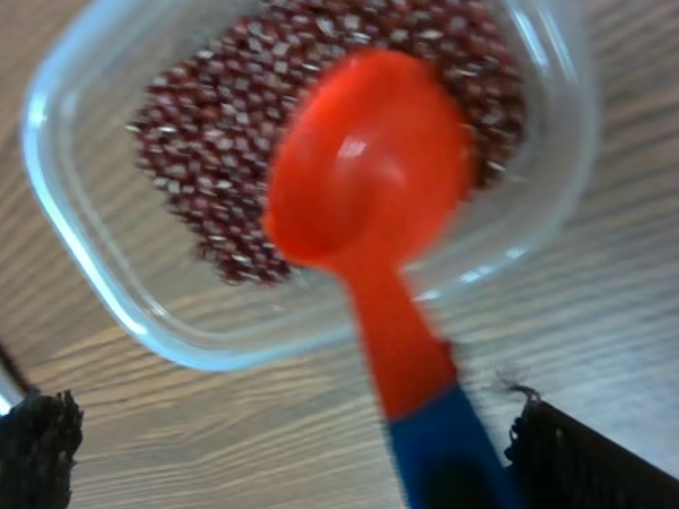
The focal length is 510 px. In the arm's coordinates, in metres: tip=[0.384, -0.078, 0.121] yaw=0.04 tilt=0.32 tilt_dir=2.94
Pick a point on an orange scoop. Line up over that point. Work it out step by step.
Orange scoop: at (372, 169)
Going straight down, the gripper lands at: (396, 221)
Error right in the picture ≈ 0.000 m
Error up in the picture ≈ 0.035 m
Picture right, in the arm's axes = (cos(yaw), sin(yaw)) = (cos(0.04), sin(0.04)) = (0.999, 0.040)
Picture up, in the arm's axes = (-sin(yaw), cos(yaw)) = (-0.040, 0.999)
Move = error right * picture right + error up * picture up = 0.000 * (0.999, 0.040) + 0.035 * (-0.040, 0.999) = (-0.001, 0.035) m
Target = tip + move = (0.384, -0.078) + (-0.001, 0.035) = (0.383, -0.043) m
Distance to move = sqrt((-0.001)^2 + 0.035^2) = 0.035 m
Lined up before moving (within 0.02 m)? 0.035 >= 0.02, so no
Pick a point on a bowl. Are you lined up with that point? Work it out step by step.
Bowl: at (218, 326)
Going straight down, the gripper lands at: (396, 221)
Error right in the picture ≈ -0.085 m
Error up in the picture ≈ -0.066 m
Picture right, in the arm's axes = (cos(yaw), sin(yaw)) = (cos(0.04), sin(0.04)) = (0.999, 0.040)
Picture up, in the arm's axes = (-sin(yaw), cos(yaw)) = (-0.040, 0.999)
Move = error right * picture right + error up * picture up = -0.085 * (0.999, 0.040) + (-0.066) * (-0.040, 0.999) = (-0.082, -0.069) m
Target = tip + move = (0.384, -0.078) + (-0.082, -0.069) = (0.302, -0.147) m
Distance to move = sqrt((-0.082)^2 + (-0.069)^2) = 0.107 m
Lined up (within 0.02 m)? 0.107 >= 0.02, so no
